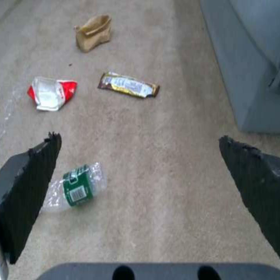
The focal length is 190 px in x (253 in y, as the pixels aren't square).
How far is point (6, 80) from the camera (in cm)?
73.1
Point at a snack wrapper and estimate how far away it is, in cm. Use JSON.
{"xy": [128, 84], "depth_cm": 64.5}
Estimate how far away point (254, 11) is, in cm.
39.3
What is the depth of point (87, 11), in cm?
103.2
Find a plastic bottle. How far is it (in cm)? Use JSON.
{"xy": [75, 186], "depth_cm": 39.7}
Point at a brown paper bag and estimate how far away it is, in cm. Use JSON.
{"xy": [93, 31], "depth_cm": 80.3}
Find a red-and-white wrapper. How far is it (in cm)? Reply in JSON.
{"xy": [51, 92], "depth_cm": 61.7}
